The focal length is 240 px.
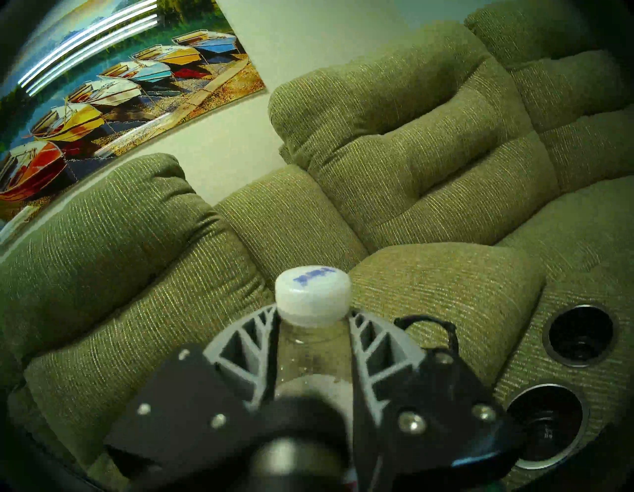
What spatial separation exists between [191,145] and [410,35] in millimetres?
815

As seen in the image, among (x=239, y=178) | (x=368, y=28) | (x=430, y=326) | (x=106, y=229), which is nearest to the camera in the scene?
(x=430, y=326)

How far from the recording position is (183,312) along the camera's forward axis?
43.0cm

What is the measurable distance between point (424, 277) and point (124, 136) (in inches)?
39.21

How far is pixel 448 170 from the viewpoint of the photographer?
0.620m

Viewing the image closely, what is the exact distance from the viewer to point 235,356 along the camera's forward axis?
0.087 meters

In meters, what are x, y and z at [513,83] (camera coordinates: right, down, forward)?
(0.604, -0.501, 0.583)

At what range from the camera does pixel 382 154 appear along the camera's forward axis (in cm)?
60.1

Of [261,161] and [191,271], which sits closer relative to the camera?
[191,271]

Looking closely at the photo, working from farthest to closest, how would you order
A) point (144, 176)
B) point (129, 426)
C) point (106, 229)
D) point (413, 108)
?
point (413, 108) → point (144, 176) → point (106, 229) → point (129, 426)

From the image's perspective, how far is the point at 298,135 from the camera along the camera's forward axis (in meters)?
0.648

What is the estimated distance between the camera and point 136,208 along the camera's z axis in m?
0.416

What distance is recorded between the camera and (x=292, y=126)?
0.640 m

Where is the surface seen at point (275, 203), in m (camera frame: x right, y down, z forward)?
(-0.110, -0.117, 0.642)

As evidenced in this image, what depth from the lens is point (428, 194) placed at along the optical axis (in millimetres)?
633

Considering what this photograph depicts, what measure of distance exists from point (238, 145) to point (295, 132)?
347 mm

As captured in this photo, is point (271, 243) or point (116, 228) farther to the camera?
point (271, 243)

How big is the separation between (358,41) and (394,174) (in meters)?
1.005

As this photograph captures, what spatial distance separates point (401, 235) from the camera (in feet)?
1.999

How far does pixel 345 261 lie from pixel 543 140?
71.8 cm

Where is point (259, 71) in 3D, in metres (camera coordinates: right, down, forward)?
(-0.231, -0.719, 0.902)

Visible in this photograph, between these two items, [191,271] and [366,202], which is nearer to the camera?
[191,271]

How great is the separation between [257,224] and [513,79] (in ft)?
2.937
